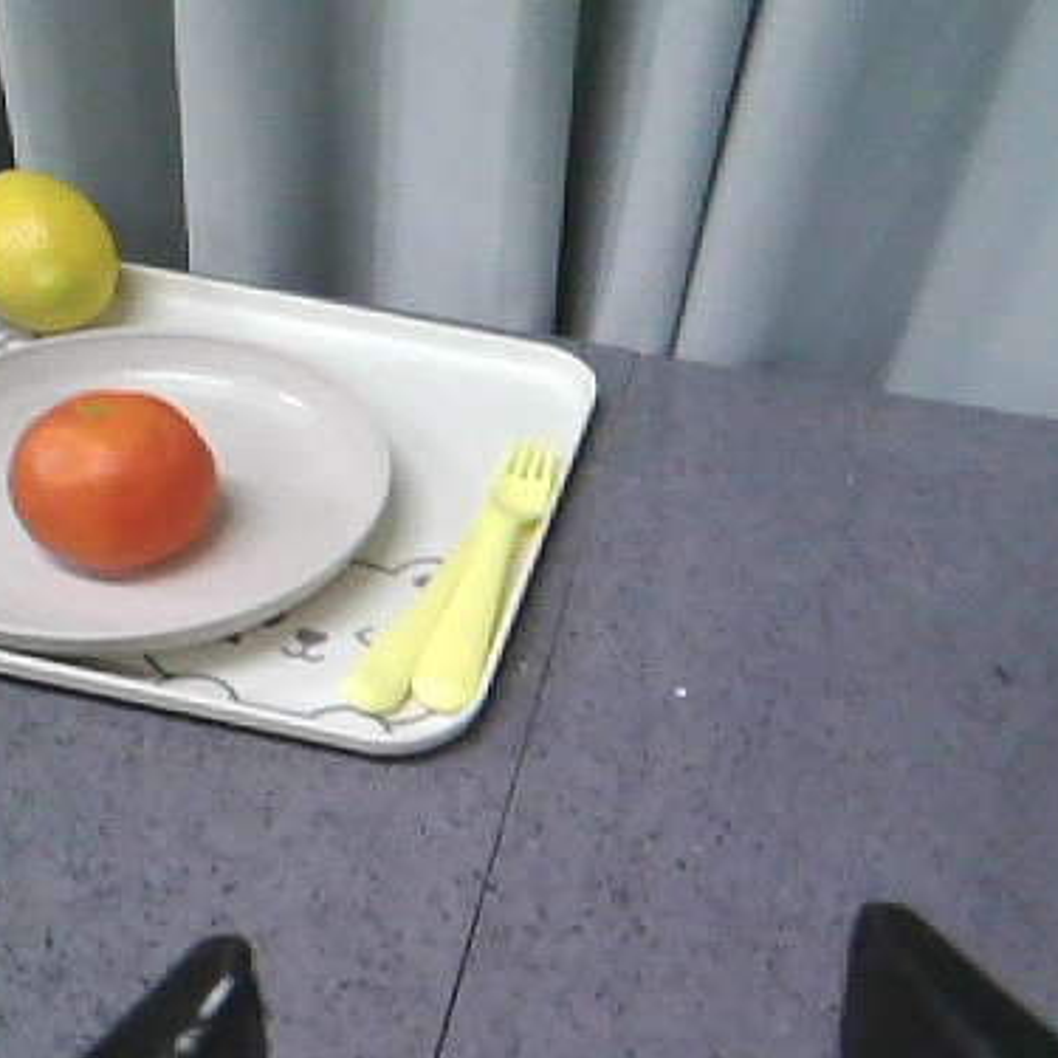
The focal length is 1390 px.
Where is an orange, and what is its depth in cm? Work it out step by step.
Position in the image: (114, 472)
Opposite edges: (26, 525), (200, 438)
Apparent size = √((200 - 26)² + (525 - 438)²) = 195 px
True size ≈ 6.8 cm
Distance = focal length × true size / apparent size = 1390 × 6.8 / 195 = 48.5 cm
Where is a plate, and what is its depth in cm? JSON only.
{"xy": [303, 452], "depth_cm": 59.0}
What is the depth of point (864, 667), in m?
0.527
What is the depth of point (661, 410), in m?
0.644
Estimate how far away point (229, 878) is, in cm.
43.2
